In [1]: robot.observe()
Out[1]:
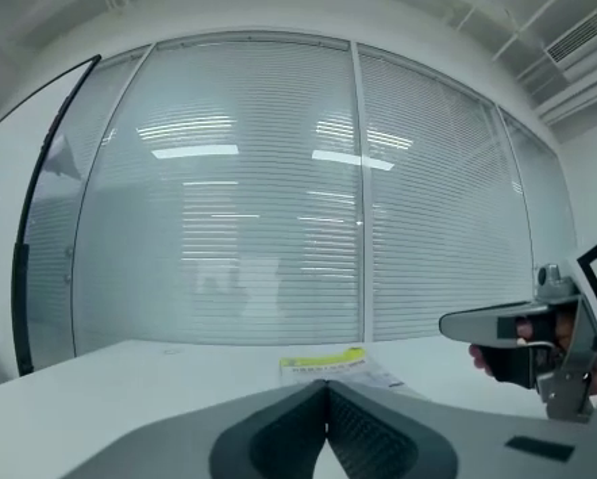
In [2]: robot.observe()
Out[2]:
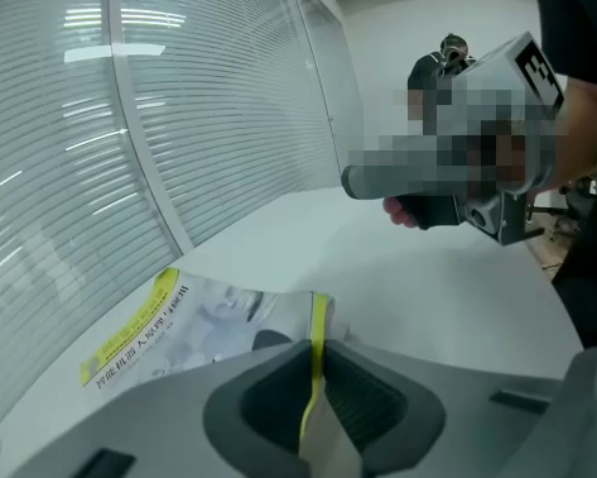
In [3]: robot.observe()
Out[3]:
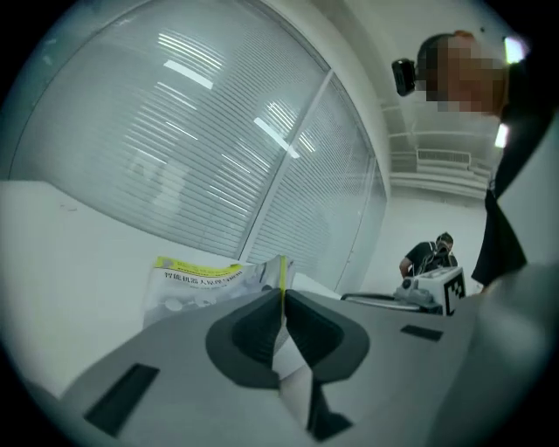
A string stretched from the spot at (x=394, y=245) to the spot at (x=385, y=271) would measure 42 cm.
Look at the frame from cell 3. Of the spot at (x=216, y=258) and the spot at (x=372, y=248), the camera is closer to the spot at (x=216, y=258).
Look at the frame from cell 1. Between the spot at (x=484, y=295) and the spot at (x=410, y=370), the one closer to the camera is the spot at (x=410, y=370).
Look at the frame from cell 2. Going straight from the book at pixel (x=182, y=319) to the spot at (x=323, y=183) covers 100 cm.
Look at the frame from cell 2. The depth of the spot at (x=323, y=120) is 102 cm.
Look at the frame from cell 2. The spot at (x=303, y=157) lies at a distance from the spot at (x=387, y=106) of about 145 cm.
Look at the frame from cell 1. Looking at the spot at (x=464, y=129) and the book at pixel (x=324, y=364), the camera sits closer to the book at pixel (x=324, y=364).
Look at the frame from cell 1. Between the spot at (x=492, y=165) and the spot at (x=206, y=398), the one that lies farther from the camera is the spot at (x=492, y=165).
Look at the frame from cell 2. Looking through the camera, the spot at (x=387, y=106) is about 157 cm away.
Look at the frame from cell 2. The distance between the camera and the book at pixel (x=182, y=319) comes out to 18 cm.
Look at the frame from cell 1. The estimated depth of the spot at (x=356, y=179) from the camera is 71 cm.
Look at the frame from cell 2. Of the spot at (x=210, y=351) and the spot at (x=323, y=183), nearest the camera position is the spot at (x=210, y=351).
